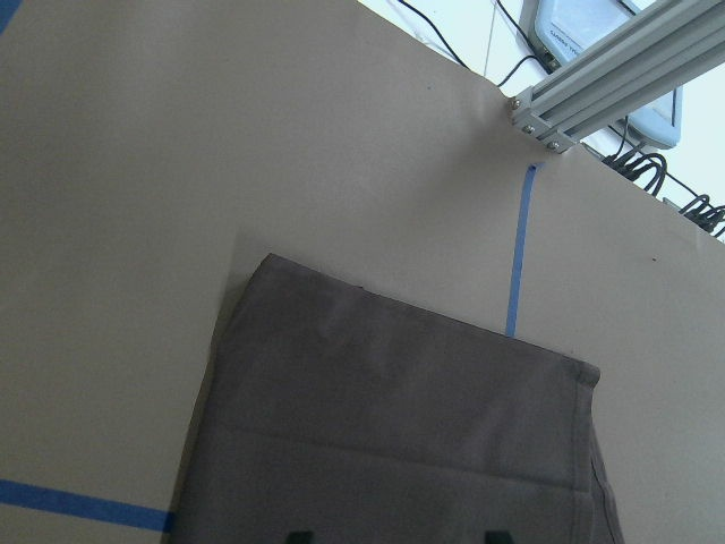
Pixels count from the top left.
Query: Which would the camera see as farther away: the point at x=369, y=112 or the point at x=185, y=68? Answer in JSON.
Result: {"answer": "point at x=369, y=112"}
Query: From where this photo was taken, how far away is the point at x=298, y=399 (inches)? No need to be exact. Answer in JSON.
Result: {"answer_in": 13}
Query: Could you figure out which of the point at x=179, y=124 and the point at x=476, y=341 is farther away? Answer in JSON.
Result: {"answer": "point at x=476, y=341"}
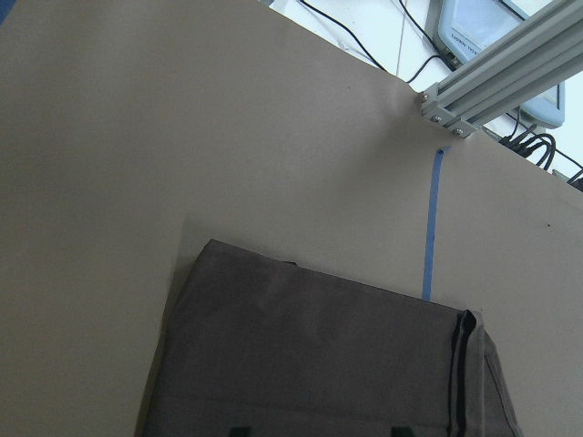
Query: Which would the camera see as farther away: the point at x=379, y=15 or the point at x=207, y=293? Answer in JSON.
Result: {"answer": "point at x=379, y=15"}
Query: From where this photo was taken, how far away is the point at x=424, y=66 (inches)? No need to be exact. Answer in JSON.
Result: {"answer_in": 26}
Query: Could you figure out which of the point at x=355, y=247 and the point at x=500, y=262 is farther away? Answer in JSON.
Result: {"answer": "point at x=500, y=262"}
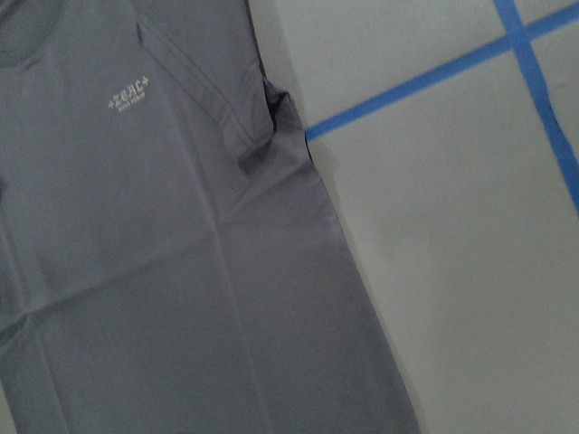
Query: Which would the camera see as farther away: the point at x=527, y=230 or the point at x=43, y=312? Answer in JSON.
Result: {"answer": "point at x=43, y=312"}
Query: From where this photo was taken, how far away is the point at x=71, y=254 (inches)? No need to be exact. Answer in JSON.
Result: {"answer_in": 17}
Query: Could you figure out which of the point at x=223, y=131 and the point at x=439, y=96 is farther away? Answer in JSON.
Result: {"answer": "point at x=223, y=131"}
